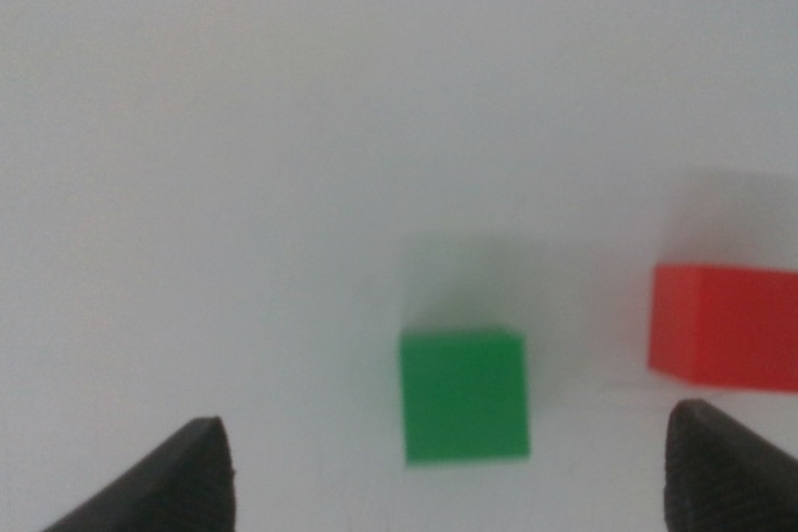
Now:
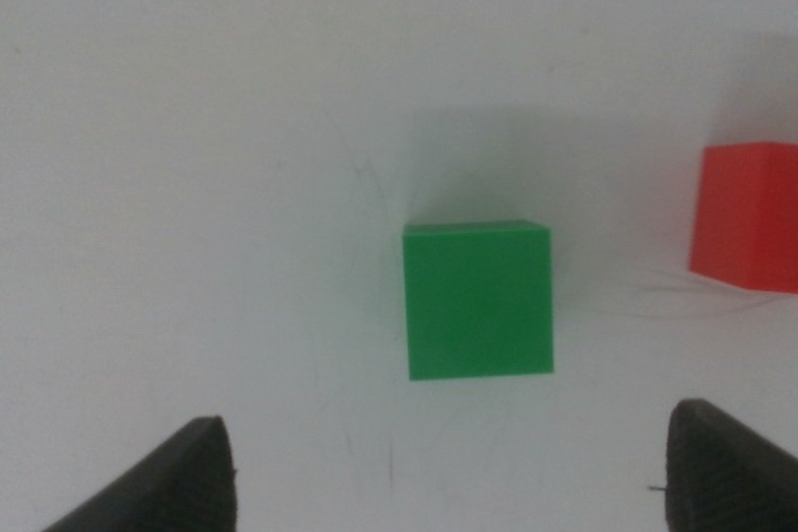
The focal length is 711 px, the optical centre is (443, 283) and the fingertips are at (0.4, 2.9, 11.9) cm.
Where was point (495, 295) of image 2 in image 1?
[480, 391]
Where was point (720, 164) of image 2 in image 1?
[667, 279]
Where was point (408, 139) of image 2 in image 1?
[402, 259]
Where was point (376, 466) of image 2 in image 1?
out of view
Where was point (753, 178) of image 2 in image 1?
[695, 291]
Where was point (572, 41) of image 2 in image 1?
[539, 178]
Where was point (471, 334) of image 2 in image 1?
[459, 425]
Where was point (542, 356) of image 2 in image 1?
[520, 443]
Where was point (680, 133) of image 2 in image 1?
[633, 254]
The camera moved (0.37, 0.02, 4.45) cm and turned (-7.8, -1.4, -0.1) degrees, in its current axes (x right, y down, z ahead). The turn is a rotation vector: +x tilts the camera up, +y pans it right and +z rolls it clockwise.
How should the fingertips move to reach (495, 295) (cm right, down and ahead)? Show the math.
Same point in image 1: (480, 391)
Lens distortion: small
Corrected for the turn = (480, 391) rotated by (7.8, 1.4, 0.1) degrees = (497, 294)
Shift in x = 497 - 495 = 2 px, too small to triangulate
Depth by eye ≈ 23.2 cm
Right of the camera = (x - centre x) × depth / focal length = (495 - 443) × 23.2 / 711 = 1.7 cm
Down from the camera = (y - centre y) × depth / focal length = (295 - 283) × 23.2 / 711 = 0.4 cm
From the fingertips = (right, down, depth) - fingertips = (1.7, 0.4, 23.2) - (0.4, 2.9, 11.9) = (1.3, -2.5, 11.3) cm
Between the fingers? no
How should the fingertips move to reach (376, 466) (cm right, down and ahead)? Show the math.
Same point in image 1: out of view, so can't triangulate
Depth by eye ≈ 28.7 cm
Right of the camera = (x - centre x) × depth / focal length = (376 - 443) × 28.7 / 711 = -2.7 cm
Down from the camera = (y - centre y) × depth / focal length = (466 - 283) × 28.7 / 711 = 7.4 cm
From the fingertips = (right, down, depth) - fingertips = (-2.7, 7.4, 28.7) - (0.4, 2.9, 11.9) = (-3.1, 4.5, 16.8) cm
Between the fingers? no
